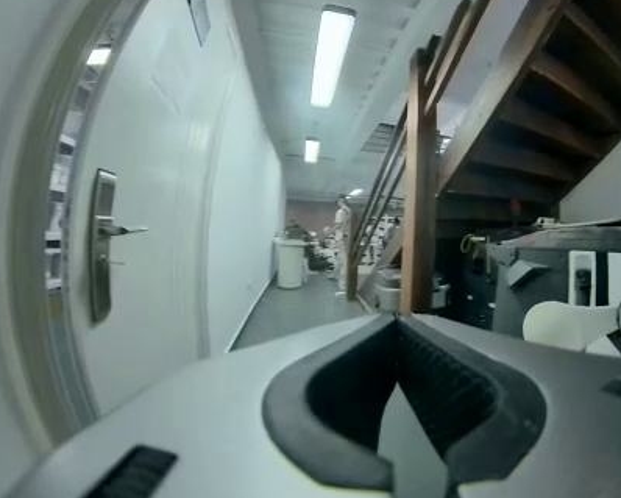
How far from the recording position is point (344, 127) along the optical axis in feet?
9.924

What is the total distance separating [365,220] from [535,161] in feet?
5.780

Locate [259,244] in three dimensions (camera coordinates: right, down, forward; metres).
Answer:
(-0.621, -0.050, 3.027)

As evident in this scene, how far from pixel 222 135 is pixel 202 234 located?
57.9 centimetres

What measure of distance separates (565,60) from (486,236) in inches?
45.97

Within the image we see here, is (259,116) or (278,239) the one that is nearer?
(259,116)

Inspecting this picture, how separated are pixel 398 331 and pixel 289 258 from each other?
13.167 ft

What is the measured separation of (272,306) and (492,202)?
8.835ft

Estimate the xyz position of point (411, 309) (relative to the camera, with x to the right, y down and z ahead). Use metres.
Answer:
(0.567, 0.379, 1.309)

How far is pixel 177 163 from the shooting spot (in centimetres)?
89.5

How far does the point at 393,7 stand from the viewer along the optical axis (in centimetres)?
100.6

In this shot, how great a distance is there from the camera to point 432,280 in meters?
1.286

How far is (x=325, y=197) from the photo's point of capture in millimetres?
4143

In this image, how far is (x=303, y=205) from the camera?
4.218 m

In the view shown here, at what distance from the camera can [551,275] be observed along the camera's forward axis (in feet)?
1.543

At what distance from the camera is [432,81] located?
1.085 meters

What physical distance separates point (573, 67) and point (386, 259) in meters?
2.019

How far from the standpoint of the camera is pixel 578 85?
1.550 feet

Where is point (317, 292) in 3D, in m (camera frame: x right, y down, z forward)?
(0.096, 0.673, 3.756)

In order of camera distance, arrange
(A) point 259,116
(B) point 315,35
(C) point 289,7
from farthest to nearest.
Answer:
(A) point 259,116 → (B) point 315,35 → (C) point 289,7

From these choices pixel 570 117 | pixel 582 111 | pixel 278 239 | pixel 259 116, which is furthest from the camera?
pixel 278 239

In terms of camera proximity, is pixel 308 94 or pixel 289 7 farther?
pixel 308 94

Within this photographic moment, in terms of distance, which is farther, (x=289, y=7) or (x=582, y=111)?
(x=289, y=7)
